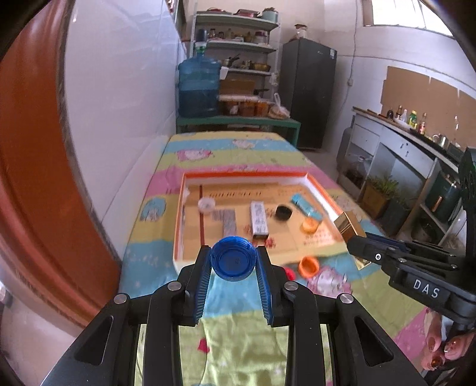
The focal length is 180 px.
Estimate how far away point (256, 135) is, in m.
0.779
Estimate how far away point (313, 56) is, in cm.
147.6
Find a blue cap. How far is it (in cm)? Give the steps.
Position in the image: (233, 255)
Opposite edges: (233, 236), (233, 281)
Size in the image = 281 - 236 = 45 px
True size: about 3.1 cm
Distance = focal length * true size / size in the image = 180 * 3.1 / 45 = 12.4 cm
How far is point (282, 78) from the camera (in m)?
1.860
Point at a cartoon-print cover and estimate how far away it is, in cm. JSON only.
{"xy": [232, 347], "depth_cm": 15.7}
